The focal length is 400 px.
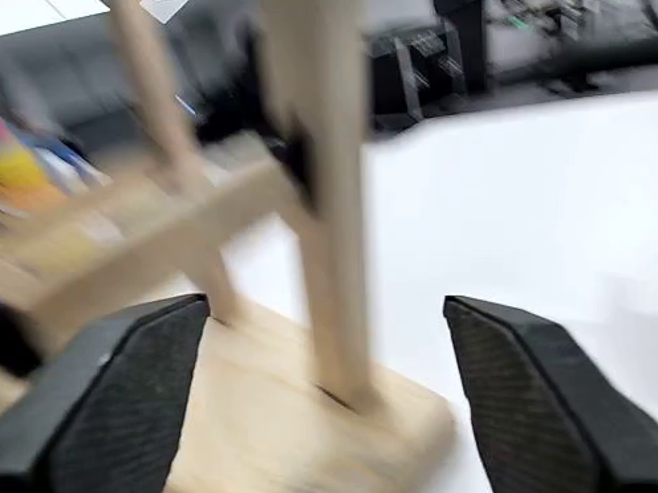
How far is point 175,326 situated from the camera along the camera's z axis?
0.082 meters

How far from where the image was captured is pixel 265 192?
11.9cm

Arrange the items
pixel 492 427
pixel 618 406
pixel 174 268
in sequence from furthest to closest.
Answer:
1. pixel 174 268
2. pixel 492 427
3. pixel 618 406

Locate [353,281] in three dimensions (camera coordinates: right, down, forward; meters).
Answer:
(0.009, 0.013, 0.144)

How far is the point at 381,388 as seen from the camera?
0.660 feet

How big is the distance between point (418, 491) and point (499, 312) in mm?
128

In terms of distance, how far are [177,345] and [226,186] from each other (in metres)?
0.051

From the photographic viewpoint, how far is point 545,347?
2.54 inches

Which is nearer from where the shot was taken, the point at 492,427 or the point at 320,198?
the point at 492,427

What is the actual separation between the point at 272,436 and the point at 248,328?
0.089 metres

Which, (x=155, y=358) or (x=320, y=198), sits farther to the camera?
(x=320, y=198)

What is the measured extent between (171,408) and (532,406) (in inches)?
2.61

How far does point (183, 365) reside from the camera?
0.086m

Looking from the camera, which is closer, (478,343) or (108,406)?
(108,406)

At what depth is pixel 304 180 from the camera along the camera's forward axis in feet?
0.409

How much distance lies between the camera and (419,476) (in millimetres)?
168

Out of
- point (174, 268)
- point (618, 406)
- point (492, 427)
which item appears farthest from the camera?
point (174, 268)

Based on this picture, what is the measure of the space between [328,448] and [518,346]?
0.140 metres

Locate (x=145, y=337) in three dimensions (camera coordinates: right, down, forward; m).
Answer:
(-0.032, 0.016, 0.069)

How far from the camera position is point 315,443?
0.183 meters

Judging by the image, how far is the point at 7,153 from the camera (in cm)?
47.8

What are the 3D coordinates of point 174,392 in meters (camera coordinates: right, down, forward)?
(-0.032, 0.031, 0.081)

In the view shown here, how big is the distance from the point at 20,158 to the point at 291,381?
1.586ft
